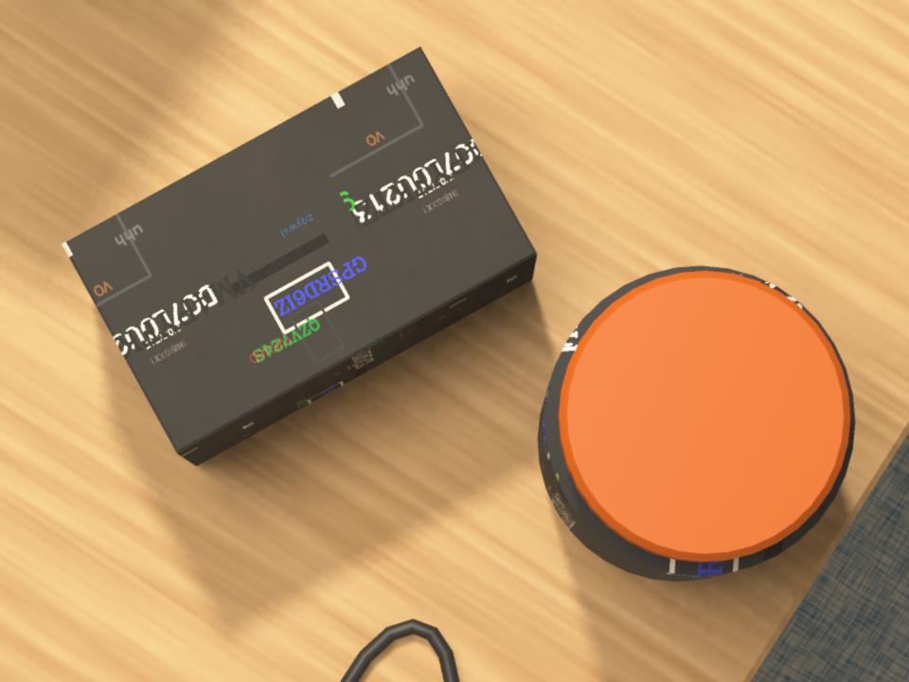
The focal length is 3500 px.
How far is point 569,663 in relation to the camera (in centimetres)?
104.1

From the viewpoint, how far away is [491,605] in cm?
104.3

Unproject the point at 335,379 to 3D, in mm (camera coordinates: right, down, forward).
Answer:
(-35, 11, 1017)

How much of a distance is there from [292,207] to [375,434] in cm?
9.6

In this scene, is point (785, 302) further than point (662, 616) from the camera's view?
No

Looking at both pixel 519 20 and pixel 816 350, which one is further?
pixel 519 20

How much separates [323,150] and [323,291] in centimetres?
4.0

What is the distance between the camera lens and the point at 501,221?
3.215 ft

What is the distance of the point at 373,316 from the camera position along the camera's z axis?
3.208 feet

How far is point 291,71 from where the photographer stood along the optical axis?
1.057m

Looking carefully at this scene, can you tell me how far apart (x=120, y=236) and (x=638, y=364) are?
0.516 ft

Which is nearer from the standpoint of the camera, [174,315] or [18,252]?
[174,315]

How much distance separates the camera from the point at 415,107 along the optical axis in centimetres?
98.3

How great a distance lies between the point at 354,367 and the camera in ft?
3.328

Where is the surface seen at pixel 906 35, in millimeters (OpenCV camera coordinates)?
(137, -92, 1057)

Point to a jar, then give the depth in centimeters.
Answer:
(695, 424), 92.1 centimeters

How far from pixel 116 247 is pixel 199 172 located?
0.102 feet

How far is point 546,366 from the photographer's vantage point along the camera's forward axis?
1.049 meters
